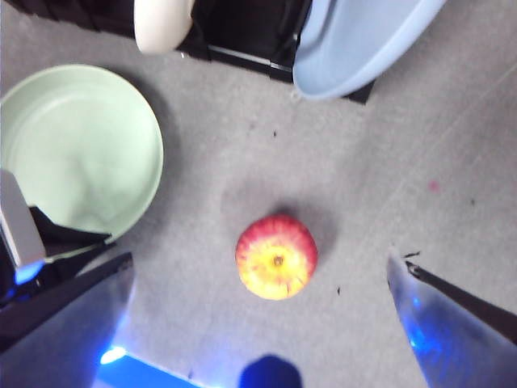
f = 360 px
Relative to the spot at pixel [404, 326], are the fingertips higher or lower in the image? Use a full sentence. In the image, the fingertips appear higher than the spot at pixel [404, 326].
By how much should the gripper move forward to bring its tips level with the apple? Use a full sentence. Ignoring sideways offset, the apple is ahead of the fingertips along the approach axis by 14.3 cm.
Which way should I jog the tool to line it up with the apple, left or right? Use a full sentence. To line up with the apple, the gripper must shift right.
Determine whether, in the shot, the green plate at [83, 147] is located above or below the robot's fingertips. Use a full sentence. The green plate at [83, 147] appears above the robot's fingertips in the shot.
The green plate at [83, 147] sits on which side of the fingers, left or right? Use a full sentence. For alignment with the green plate, the direction of travel is left.
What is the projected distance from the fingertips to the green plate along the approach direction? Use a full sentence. Projected onto the approach axis, the distance from the fingertips to the green plate comes to 26.3 cm.
